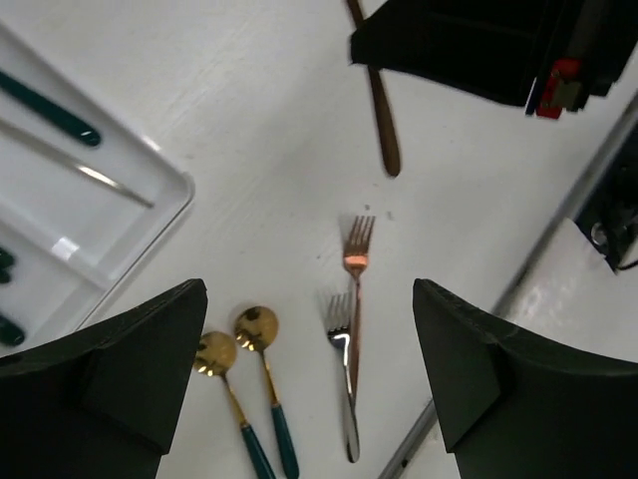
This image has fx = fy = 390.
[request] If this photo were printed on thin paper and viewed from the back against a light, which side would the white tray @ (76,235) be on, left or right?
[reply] Right.
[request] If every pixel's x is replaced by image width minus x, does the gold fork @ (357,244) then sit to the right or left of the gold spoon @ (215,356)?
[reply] Left.
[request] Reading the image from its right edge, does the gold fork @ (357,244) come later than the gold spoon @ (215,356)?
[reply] No.
